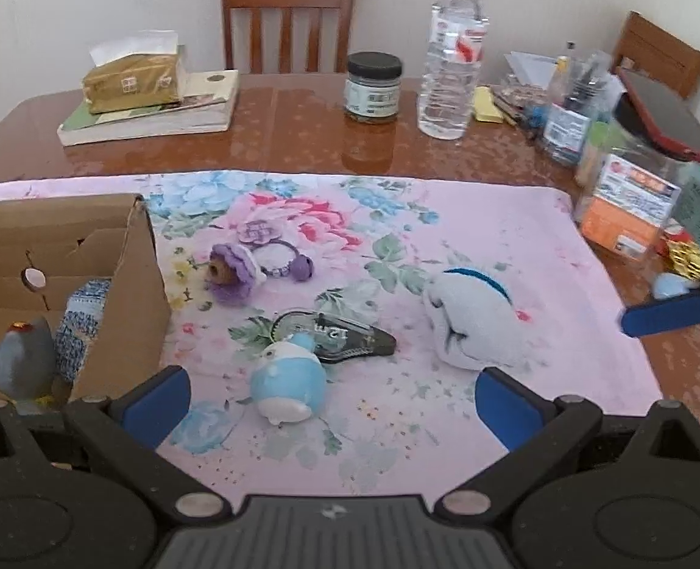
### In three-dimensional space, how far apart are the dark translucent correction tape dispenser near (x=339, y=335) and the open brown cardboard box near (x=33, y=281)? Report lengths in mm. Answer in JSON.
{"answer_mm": 247}

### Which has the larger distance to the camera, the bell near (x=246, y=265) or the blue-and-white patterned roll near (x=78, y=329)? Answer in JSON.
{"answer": "bell"}

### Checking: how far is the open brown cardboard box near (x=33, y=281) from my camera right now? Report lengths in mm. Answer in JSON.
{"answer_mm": 298}

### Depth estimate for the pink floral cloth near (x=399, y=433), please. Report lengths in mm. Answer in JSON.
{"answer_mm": 272}

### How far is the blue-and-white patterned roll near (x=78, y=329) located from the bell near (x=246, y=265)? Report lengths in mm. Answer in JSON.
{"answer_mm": 127}

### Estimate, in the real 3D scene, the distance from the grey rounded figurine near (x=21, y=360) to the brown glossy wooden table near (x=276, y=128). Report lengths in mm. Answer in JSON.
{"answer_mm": 413}

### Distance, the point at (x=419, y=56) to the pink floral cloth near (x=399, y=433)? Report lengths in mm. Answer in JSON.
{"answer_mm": 1283}

